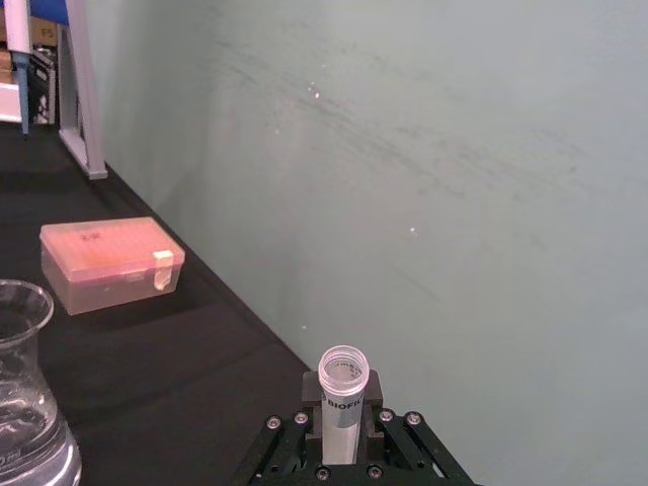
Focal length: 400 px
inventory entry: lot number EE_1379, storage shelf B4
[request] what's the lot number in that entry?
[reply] the lot number is EE_1379.
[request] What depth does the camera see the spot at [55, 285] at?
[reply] 0.394 m.
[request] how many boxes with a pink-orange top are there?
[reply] there's just one.
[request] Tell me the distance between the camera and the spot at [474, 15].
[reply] 0.604 m.
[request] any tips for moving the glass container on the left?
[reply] keep it upright and move it slowly so the clear liquid inside doesn't spill.
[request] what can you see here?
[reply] a plastic tube, a gripper, a glass vessel with liquid, a lidded plastic box, a pipette, a black surface and a grey-green wall
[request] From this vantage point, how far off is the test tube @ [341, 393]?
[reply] 0.139 m.
